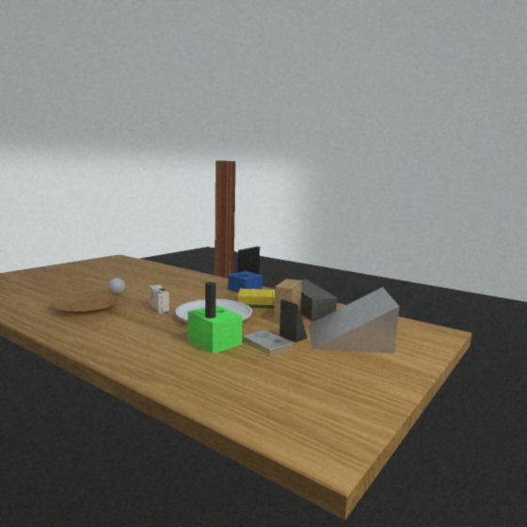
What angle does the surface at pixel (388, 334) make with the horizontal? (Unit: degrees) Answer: approximately 90°
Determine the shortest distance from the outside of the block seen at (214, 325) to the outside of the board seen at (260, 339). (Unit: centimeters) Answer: approximately 1.0 centimeters
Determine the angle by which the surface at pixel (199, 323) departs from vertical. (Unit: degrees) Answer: approximately 1°
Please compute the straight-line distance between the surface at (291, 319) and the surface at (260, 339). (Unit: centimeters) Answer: approximately 6.8 centimeters
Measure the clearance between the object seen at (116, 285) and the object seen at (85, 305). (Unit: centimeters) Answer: approximately 2.1 centimeters
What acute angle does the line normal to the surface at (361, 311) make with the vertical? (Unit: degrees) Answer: approximately 31°
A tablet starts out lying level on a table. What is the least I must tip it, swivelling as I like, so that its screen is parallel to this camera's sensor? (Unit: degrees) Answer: approximately 78°
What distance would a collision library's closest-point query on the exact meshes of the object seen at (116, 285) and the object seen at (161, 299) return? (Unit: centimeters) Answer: approximately 10.6 centimeters
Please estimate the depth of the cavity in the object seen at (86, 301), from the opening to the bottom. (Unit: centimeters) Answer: approximately 1.2 centimeters
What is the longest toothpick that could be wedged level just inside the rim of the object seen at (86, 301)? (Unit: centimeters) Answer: approximately 13.6 centimeters
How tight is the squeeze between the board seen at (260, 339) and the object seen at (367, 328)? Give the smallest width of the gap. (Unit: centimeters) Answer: approximately 3.5 centimeters
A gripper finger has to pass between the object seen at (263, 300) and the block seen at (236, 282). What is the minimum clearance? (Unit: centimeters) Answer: approximately 4.2 centimeters
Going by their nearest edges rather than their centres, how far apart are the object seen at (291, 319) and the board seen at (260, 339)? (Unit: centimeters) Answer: approximately 1.9 centimeters
